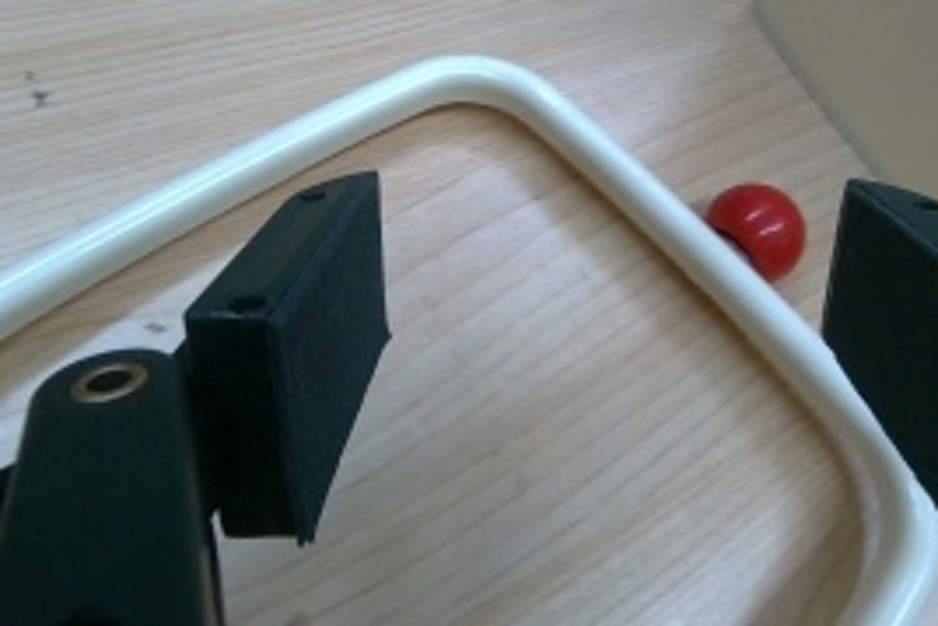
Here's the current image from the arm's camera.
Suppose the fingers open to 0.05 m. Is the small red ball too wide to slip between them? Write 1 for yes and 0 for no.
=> 0
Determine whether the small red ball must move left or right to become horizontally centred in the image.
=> left
